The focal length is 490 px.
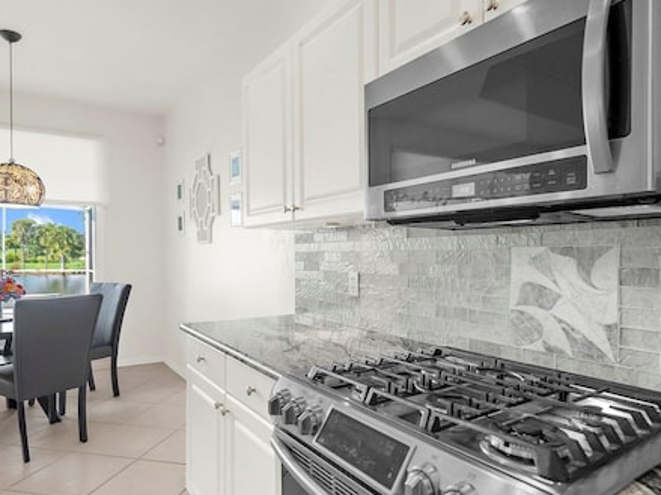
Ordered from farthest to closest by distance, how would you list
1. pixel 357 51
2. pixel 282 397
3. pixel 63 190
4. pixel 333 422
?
pixel 63 190, pixel 357 51, pixel 282 397, pixel 333 422

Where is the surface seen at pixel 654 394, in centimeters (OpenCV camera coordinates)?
(70, 32, 106)

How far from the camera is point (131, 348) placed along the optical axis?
523cm

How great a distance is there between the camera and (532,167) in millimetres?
1005

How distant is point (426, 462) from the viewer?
844 mm

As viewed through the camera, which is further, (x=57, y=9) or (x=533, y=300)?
(x=57, y=9)

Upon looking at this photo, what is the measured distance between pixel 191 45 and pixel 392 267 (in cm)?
272

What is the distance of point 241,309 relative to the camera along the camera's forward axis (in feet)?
11.4

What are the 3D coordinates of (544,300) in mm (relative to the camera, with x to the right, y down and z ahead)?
(603, 149, 1379)

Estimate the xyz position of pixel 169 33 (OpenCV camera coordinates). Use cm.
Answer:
(-115, -153, 355)

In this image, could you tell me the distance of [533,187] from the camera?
999 millimetres

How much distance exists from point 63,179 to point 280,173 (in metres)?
3.79

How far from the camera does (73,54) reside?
12.6 feet

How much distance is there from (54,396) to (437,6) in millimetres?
3623

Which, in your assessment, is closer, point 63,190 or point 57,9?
point 57,9

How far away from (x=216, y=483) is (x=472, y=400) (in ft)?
4.24

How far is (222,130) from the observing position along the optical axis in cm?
385

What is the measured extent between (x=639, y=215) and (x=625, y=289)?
0.19m

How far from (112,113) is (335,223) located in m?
4.07

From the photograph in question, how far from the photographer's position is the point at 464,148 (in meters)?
1.18

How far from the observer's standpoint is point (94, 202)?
5095mm

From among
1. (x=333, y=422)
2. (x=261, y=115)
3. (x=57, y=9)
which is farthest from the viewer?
(x=57, y=9)
